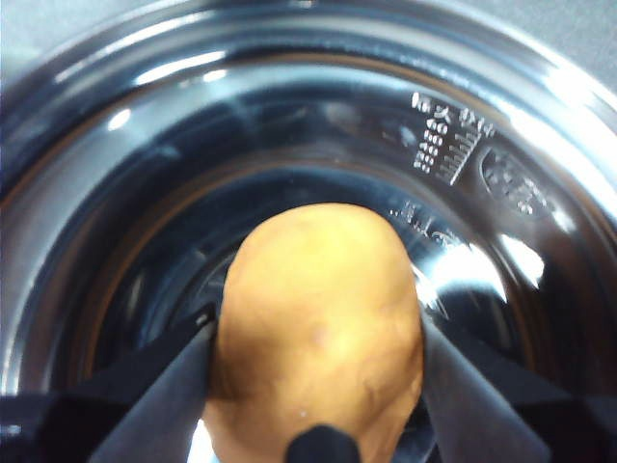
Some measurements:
Question: Can you tell if the shiny inner bowl located at (482, 145) is closer to the camera than the orange-brown potato located at (318, 329)? Yes or no?
Answer: No

Question: distance from camera to the spot at pixel (290, 263)? A rough figure will do.
Answer: The estimated depth of the spot at pixel (290, 263) from the camera is 4 inches.

Question: Depth of the spot at pixel (289, 421) from the viewer? A rough figure will do.
Answer: Relative to the camera, the spot at pixel (289, 421) sits at a depth of 3 inches.

